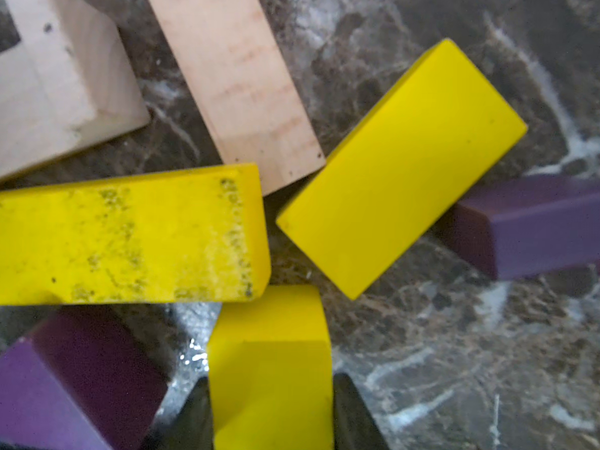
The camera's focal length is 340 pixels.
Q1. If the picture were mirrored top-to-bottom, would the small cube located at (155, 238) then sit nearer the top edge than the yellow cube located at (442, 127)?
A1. yes

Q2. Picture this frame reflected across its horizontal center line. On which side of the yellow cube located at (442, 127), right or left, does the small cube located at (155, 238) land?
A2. left

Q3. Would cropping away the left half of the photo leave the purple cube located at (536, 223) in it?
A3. yes

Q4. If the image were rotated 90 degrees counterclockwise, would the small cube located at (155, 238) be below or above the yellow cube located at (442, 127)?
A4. below

